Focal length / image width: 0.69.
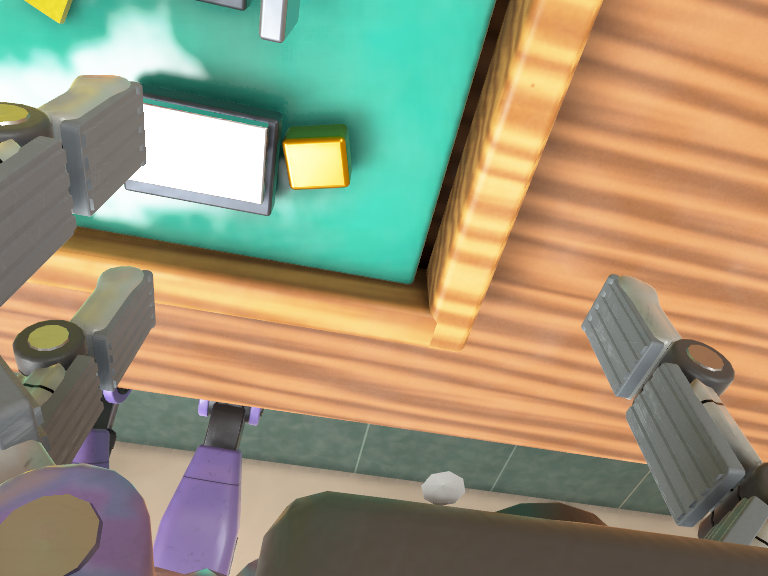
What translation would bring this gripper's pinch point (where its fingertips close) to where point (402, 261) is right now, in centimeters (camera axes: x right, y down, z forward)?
(1.2, -0.9, 17.9)

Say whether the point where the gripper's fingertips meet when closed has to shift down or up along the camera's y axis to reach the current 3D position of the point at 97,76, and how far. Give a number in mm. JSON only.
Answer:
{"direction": "up", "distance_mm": 39}

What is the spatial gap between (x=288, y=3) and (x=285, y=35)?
0.037 ft

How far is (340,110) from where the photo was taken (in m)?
0.28

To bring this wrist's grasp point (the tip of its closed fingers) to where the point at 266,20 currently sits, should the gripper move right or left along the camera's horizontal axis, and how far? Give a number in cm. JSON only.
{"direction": "left", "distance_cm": 4.4}

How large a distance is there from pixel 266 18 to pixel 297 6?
32 mm

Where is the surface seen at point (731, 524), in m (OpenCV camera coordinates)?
(0.060, 0.041, 0.093)

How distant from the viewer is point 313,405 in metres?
0.45

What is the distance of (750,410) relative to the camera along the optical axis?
450 mm

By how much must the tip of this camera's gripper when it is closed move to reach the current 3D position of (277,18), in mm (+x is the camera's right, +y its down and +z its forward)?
(-39, -93, 48)

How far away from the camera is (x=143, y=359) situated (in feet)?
1.39

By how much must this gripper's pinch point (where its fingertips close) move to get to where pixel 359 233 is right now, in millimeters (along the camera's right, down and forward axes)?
(-14, -25, 167)

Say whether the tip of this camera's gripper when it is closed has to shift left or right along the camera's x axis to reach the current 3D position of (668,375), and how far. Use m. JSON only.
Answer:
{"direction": "right", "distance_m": 0.066}

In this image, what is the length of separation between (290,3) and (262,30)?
0.60 inches

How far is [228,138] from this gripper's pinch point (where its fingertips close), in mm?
145

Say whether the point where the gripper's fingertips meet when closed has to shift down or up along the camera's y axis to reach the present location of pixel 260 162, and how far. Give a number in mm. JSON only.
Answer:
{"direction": "up", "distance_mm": 55}

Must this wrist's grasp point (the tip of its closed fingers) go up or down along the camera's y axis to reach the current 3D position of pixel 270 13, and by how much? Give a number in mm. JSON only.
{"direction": "up", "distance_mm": 94}

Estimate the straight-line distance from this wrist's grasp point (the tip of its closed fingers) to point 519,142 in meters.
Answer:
0.14

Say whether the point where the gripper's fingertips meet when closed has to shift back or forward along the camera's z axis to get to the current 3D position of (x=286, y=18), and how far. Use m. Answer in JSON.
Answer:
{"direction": "forward", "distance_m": 0.049}

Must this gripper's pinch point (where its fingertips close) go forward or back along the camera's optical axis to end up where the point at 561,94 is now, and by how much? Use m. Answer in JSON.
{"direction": "forward", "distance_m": 0.095}
